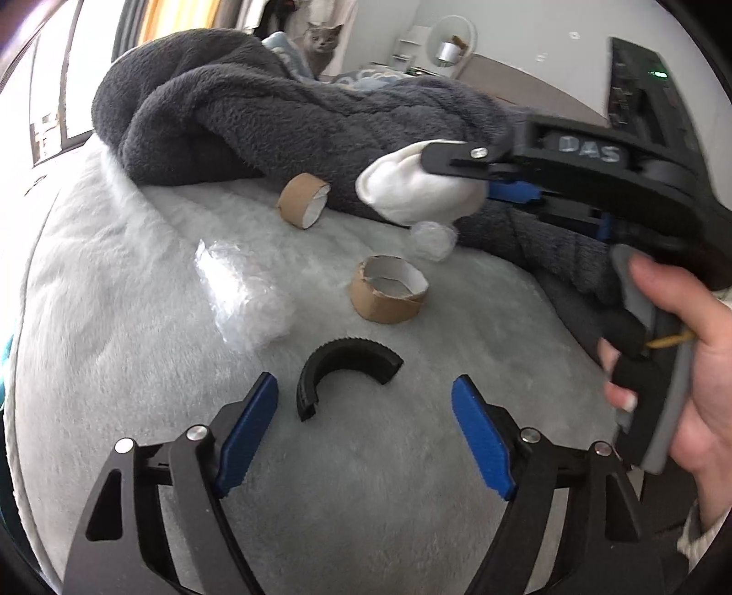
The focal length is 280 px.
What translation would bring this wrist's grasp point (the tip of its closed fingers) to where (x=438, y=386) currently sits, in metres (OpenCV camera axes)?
(0.040, 0.010, 0.012)

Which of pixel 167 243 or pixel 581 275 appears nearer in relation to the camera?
pixel 167 243

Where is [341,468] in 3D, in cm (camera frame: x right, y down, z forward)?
(-0.9, 6.6, 9.8)

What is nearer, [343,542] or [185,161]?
[343,542]

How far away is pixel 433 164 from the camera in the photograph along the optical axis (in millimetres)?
129

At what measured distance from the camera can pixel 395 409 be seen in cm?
12.5

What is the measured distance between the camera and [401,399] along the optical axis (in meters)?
0.131

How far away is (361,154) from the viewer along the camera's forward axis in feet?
0.768

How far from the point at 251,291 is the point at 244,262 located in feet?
0.079

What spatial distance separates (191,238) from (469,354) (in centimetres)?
20.2

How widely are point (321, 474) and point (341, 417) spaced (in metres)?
0.028

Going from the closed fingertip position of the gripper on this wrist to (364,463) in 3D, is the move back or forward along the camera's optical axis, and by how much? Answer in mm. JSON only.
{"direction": "back", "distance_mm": 28}

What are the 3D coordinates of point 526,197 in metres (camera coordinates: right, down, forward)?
(0.097, -0.063, 0.139)

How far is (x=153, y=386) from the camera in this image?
9.2 centimetres

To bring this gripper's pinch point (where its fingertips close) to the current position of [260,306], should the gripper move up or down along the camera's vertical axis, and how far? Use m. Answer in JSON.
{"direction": "up", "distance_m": 0.033}

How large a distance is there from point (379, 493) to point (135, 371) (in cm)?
11.7

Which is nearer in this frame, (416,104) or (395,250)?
(395,250)

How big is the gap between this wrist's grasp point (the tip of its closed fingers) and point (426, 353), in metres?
0.046

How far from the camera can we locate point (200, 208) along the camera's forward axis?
0.198 meters

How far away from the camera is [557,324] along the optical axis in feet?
0.778

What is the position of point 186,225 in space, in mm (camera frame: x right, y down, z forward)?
(-133, -59, 176)

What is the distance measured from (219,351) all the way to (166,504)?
0.244 feet

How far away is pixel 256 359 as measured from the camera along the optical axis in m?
0.121

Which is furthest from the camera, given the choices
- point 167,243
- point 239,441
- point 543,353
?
point 543,353

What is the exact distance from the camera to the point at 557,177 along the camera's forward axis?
79 millimetres

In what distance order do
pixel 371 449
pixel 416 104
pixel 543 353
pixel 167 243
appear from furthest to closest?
pixel 416 104 → pixel 543 353 → pixel 167 243 → pixel 371 449

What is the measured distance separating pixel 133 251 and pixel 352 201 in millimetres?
190
